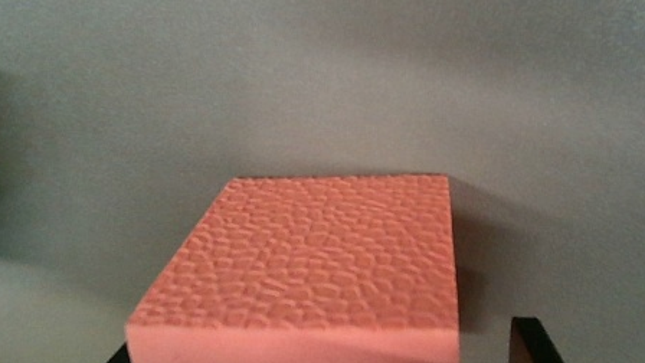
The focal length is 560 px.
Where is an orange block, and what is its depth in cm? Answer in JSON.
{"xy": [292, 339], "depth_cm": 9.8}
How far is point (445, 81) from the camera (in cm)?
14.0
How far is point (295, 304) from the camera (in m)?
0.103
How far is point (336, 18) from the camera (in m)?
0.136
